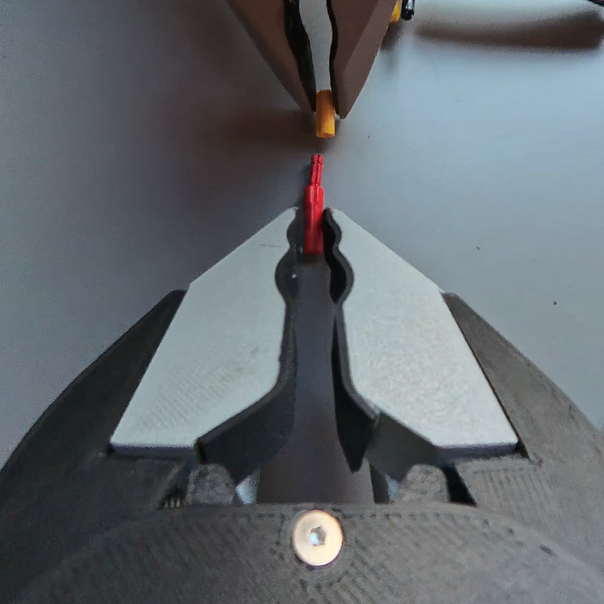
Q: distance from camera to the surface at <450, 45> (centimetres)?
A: 15.5 cm
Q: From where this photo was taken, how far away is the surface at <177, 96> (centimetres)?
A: 15.7 cm
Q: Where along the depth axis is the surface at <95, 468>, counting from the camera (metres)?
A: 0.065 m
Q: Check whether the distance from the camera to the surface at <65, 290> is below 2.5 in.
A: no
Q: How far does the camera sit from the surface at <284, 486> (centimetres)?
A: 14.6 cm
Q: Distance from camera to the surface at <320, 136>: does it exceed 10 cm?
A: yes
